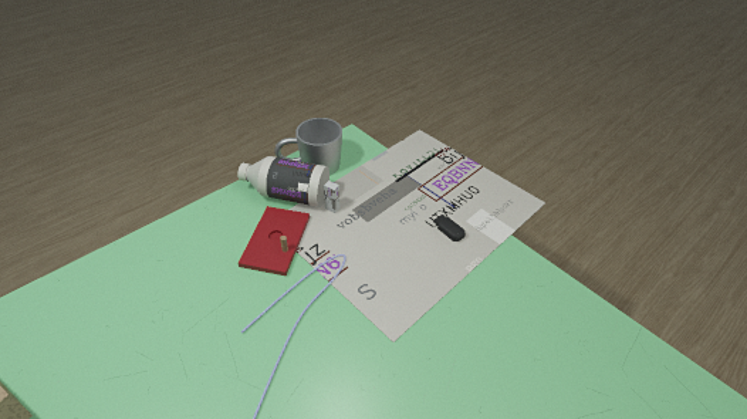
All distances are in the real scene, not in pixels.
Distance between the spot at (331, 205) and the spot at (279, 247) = 4.5 inches
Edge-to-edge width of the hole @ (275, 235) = 0.9 inches
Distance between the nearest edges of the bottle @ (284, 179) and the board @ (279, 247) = 0.6 inches
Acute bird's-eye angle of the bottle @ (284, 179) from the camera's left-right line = 13°
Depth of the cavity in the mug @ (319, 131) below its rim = 2.9 inches
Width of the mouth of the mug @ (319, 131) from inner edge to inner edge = 2.9 inches
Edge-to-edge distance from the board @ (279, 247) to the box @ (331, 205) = 1.2 inches
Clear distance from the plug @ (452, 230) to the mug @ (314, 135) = 7.9 inches
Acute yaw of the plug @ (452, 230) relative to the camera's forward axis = 43°
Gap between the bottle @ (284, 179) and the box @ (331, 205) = 0.3 inches
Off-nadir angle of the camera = 44°
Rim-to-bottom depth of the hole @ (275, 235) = 0.2 inches
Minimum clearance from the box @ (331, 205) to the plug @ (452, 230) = 6.1 inches
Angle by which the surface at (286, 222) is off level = 0°
